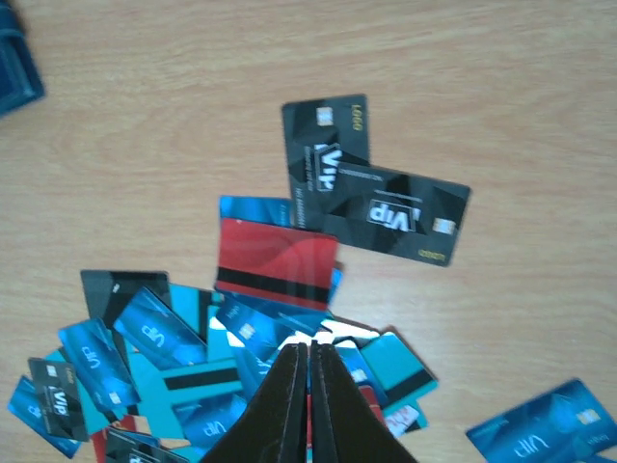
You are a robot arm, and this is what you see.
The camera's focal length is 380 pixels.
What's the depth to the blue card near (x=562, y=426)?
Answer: Close to 9.9 inches.
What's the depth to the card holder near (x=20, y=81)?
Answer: Close to 11.0 inches.
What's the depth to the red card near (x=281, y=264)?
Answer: Close to 10.6 inches.
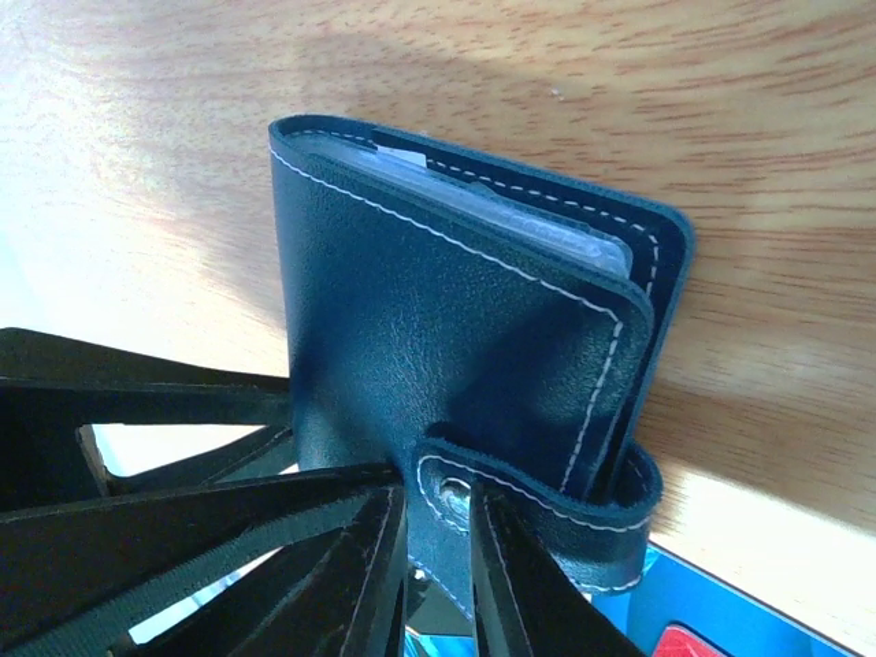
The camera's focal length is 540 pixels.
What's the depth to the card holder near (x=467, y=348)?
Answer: Close to 3.2 inches.
